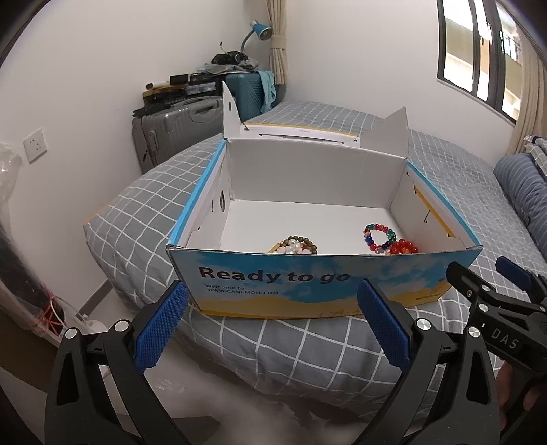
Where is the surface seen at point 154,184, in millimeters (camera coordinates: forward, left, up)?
(413, 262, 91)

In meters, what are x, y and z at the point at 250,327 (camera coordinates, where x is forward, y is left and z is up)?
(0.226, 0.025, -0.120)

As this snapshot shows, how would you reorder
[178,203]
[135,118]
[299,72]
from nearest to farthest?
[178,203], [135,118], [299,72]

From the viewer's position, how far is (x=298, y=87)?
117.2 cm

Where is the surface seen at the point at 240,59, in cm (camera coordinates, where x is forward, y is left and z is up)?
(88.2, 17.1, 90.6)

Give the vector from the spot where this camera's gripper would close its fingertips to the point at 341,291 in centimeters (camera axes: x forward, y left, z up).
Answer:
(5.1, -6.5, -2.7)

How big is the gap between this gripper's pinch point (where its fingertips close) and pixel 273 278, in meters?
0.035

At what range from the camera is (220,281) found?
17.0 centimetres

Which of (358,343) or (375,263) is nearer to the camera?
(375,263)

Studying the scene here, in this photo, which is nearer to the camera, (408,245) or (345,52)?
(408,245)

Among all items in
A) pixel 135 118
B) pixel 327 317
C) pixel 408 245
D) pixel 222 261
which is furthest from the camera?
pixel 135 118

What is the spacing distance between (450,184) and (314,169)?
66.3 centimetres

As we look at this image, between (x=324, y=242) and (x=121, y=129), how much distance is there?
0.880 m

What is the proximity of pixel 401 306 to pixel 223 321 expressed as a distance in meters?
0.211

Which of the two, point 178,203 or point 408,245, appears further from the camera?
point 178,203

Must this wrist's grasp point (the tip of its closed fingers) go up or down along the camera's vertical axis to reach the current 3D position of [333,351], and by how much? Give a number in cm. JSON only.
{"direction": "down", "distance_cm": 10.9}

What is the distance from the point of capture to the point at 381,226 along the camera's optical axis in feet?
1.112

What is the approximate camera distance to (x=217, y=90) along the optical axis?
87.1 centimetres

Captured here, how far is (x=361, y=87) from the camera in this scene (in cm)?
100.4

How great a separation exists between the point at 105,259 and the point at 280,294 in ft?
1.149

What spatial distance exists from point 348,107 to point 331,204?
3.537 ft

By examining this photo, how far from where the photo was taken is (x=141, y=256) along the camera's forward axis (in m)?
0.288

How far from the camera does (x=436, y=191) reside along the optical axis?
24.5 cm

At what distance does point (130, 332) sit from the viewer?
0.199ft

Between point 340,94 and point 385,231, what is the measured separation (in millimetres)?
1146

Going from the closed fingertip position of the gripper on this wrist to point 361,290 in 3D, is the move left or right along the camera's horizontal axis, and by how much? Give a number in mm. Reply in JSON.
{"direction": "right", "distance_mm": 50}

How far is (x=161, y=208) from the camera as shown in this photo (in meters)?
0.358
